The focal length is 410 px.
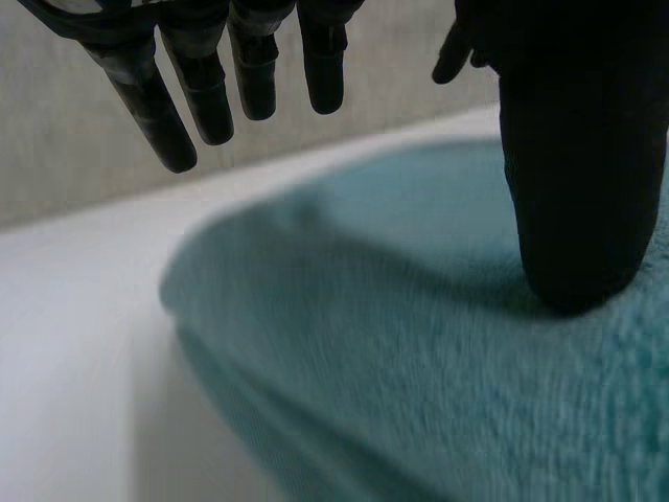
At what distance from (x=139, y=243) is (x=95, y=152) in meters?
0.19

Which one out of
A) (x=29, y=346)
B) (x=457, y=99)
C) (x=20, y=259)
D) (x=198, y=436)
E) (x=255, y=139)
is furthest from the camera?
(x=457, y=99)

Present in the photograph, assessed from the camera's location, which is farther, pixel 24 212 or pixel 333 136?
pixel 333 136

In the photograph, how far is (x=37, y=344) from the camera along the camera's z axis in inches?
12.43

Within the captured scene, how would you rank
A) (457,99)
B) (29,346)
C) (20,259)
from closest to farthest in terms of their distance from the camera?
1. (29,346)
2. (20,259)
3. (457,99)

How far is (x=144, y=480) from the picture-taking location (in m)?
0.22

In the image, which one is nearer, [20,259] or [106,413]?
[106,413]

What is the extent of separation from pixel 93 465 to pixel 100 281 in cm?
19.3

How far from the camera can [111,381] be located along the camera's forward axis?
0.28 m

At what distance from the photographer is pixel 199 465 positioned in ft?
0.75

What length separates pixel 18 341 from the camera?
321 millimetres

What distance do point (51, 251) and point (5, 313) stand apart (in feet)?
0.36

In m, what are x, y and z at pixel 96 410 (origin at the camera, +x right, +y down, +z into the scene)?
(-0.154, 0.101, 0.263)

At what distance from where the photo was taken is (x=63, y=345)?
312mm

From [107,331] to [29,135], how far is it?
1.086 ft

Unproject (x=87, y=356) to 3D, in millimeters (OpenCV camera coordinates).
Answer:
(-184, 75, 302)

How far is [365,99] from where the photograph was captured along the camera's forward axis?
68.7 centimetres

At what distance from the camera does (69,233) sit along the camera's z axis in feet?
1.58

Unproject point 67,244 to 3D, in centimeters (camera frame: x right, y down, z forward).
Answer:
(-30.0, -1.2, 45.5)

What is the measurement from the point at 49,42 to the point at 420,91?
55.2cm

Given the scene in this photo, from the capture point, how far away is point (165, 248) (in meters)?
0.42

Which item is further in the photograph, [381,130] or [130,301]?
[381,130]

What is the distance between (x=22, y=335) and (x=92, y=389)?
0.10 metres
